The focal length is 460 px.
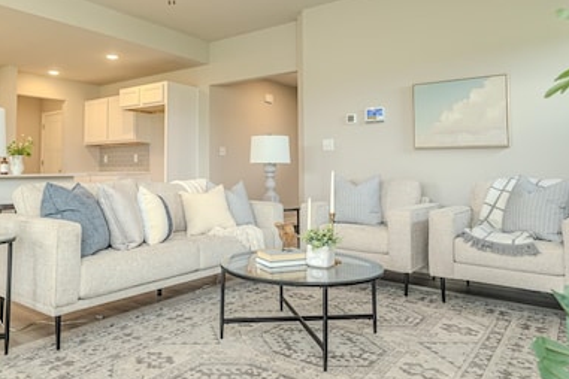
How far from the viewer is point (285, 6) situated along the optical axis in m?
4.96

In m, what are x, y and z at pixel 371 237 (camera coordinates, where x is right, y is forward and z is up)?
(0.67, 3.86, -0.37)

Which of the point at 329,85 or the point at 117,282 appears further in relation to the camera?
the point at 329,85

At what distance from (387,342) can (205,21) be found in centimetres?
416

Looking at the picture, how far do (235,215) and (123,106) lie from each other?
3646mm

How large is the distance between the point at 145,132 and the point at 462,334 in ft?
17.5

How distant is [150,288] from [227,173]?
13.2 feet

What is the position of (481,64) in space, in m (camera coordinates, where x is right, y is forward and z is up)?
(1.70, 4.19, 1.11)

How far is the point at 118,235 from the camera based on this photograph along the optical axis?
2894 millimetres

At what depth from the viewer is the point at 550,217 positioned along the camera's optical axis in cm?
342

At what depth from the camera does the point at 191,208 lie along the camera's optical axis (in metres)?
3.57

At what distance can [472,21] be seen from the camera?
13.8ft

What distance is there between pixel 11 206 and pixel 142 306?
7.49 ft

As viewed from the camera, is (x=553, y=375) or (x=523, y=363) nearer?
(x=553, y=375)

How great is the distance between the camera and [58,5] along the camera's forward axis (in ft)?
13.8

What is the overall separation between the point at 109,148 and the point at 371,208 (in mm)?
5216

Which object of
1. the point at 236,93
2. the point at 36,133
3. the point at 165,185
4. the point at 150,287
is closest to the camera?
the point at 150,287

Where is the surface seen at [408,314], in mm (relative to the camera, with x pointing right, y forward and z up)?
(791, 3263, -804)

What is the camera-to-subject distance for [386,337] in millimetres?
2788

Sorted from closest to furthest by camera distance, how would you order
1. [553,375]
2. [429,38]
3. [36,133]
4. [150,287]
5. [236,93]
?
[553,375] → [150,287] → [429,38] → [236,93] → [36,133]

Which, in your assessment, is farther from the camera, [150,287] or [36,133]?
[36,133]

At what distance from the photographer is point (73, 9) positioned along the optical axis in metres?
4.37

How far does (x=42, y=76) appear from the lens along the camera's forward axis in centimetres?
682
